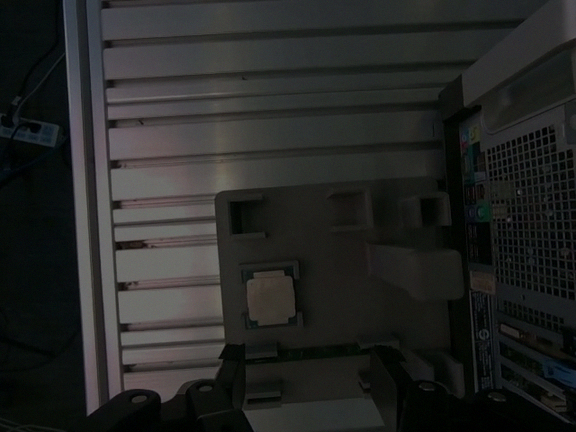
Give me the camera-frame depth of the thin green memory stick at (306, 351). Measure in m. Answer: roughly 0.331 metres
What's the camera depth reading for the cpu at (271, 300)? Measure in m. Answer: roughly 0.323 metres
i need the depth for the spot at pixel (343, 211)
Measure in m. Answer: roughly 0.341 metres
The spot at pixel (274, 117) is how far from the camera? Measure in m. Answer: roughly 0.350 metres
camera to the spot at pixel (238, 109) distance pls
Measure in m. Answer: roughly 0.347 metres
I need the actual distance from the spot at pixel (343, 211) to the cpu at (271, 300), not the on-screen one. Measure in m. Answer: roughly 0.108 metres
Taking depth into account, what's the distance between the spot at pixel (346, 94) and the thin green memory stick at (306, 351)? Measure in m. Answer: roughly 0.252 metres
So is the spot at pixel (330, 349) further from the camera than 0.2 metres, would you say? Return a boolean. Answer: true
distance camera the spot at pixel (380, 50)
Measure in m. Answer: roughly 0.351 metres
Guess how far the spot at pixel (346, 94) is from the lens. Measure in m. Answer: roughly 0.350 metres
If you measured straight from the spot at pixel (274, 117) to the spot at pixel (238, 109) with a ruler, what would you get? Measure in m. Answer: roughly 0.037 metres
